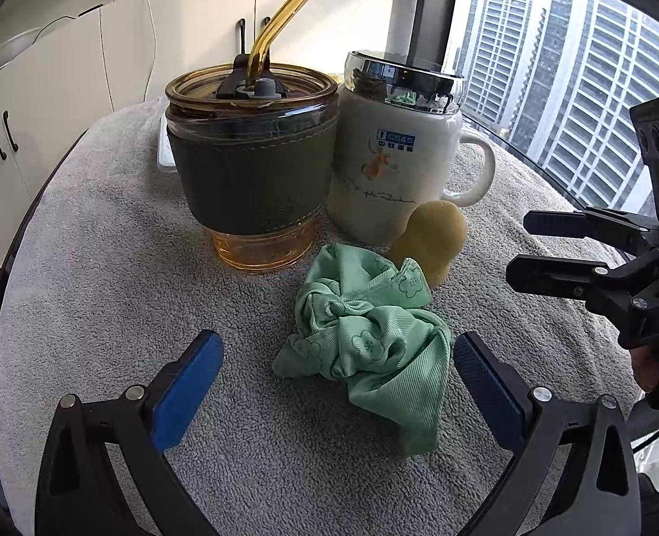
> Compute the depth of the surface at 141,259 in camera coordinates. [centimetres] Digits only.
17.0
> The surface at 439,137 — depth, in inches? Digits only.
5.2
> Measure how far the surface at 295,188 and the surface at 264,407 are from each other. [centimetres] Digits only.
10.5
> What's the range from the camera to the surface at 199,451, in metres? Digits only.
0.101
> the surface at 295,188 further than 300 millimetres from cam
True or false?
False.
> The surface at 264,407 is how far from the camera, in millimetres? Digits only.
120
